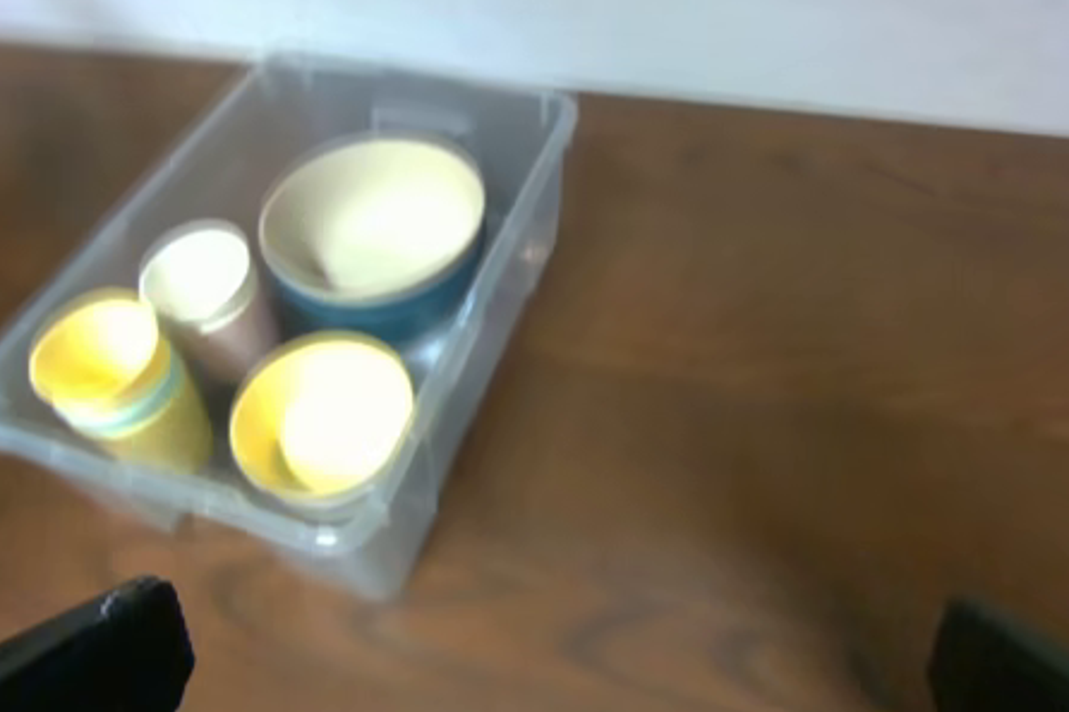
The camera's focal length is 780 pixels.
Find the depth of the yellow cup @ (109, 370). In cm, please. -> 49.2
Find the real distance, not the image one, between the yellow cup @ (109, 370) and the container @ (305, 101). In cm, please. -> 29.0
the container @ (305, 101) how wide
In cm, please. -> 28.2
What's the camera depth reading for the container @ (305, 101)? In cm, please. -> 65.8
